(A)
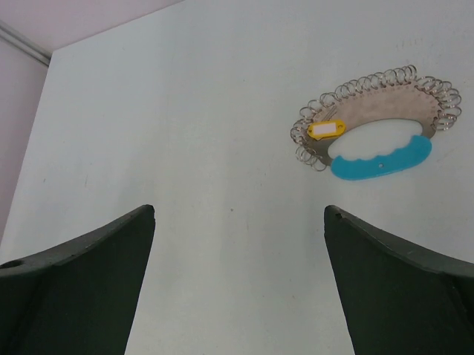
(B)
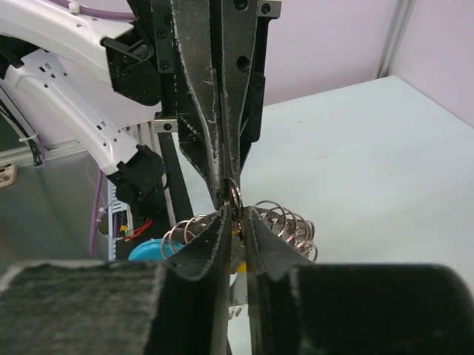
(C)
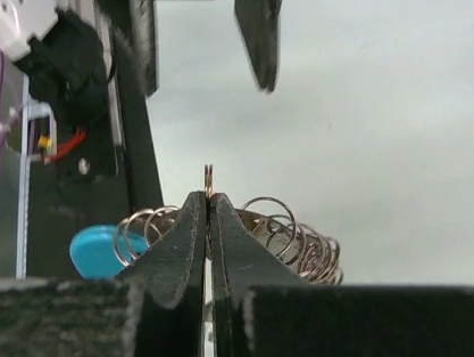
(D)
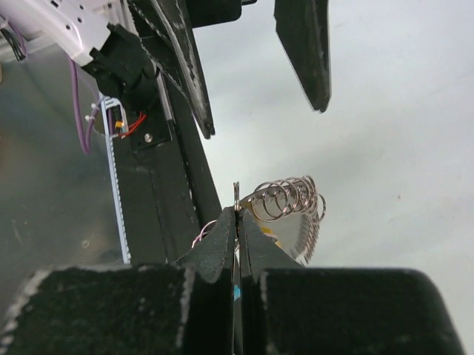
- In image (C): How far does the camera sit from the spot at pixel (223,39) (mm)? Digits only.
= 628
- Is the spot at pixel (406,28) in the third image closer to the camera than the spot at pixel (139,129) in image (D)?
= no
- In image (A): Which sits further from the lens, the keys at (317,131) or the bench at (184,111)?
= bench
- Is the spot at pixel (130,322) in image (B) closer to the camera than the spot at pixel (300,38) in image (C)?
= yes
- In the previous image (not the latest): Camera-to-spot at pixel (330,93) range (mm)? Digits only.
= 564
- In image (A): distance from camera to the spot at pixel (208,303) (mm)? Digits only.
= 403
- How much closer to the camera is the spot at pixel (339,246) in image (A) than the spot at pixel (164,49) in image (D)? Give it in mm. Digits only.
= 30
